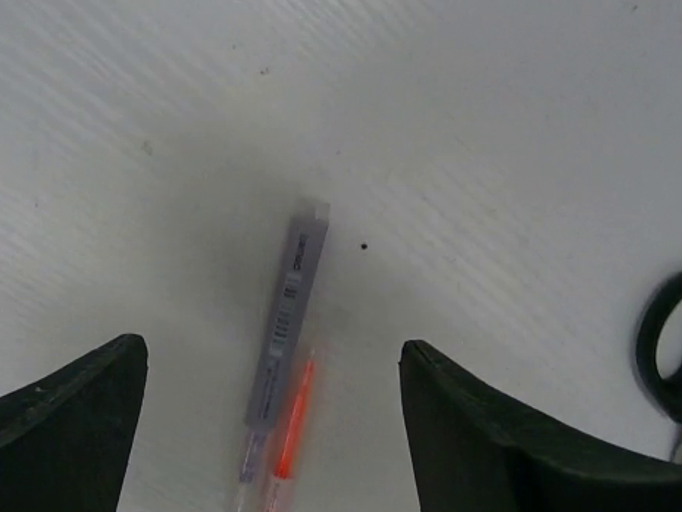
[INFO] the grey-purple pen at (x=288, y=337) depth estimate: 19 centimeters
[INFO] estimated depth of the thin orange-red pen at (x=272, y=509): 21 centimeters
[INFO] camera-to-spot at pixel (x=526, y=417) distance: 9 centimeters
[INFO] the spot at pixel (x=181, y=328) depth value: 19 centimeters
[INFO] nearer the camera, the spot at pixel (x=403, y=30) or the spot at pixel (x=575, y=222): the spot at pixel (x=403, y=30)
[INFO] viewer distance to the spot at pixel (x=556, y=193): 20 centimeters
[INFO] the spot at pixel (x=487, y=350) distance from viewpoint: 21 centimeters
